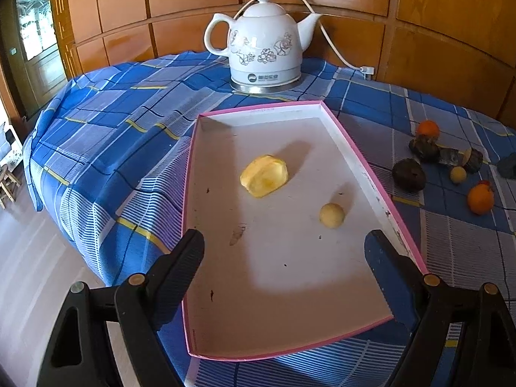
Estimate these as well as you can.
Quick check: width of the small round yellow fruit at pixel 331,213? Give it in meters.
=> Best guess: 0.024 meters.
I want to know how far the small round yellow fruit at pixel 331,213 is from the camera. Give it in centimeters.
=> Its depth is about 20.3 centimeters.
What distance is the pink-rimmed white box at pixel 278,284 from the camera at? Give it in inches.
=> Approximately 6.8 inches.
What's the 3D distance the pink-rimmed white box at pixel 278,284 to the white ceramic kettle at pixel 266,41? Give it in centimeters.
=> Straight line: 37.1 centimeters.
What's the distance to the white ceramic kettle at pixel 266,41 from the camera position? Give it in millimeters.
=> Its depth is about 364 millimeters.
